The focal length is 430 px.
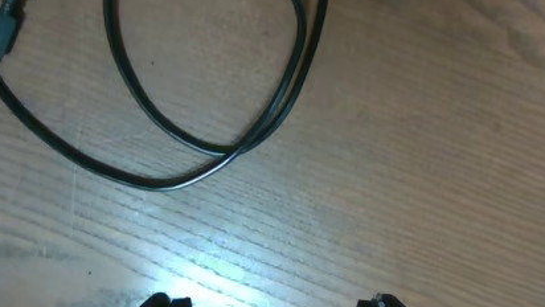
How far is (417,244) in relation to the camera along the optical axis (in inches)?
9.43

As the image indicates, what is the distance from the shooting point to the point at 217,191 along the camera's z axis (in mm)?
230

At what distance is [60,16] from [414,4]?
6.93 inches

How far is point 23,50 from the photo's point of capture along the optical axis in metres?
0.215

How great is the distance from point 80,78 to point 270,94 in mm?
96

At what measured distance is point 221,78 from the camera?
0.220 metres

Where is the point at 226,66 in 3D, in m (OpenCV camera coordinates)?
(-0.023, -0.044, 0.219)

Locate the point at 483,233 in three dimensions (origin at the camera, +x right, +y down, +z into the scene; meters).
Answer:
(0.119, 0.045, 0.240)

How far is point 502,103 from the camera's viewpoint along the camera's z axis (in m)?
0.227

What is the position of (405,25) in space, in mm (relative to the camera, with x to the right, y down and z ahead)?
(67, -65, 219)

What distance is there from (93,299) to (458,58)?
237 mm

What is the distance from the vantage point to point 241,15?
0.215m

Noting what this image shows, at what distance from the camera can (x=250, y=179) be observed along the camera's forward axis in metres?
0.230

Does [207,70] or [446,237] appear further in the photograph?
[446,237]

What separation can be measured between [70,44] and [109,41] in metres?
0.020

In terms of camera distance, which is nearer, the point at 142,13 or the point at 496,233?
the point at 142,13

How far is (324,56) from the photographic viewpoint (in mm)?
220

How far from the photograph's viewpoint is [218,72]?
0.220 m

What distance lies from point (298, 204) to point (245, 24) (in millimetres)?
97

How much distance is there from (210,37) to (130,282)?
14.0 cm
